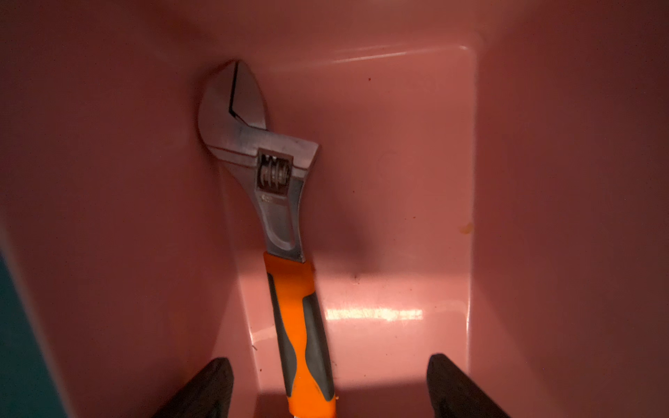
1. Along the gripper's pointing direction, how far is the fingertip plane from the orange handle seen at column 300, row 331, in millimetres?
About 24 mm.
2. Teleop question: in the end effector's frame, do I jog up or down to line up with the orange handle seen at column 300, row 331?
Down.
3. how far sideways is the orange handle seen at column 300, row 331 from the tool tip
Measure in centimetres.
Left 1.7 cm.
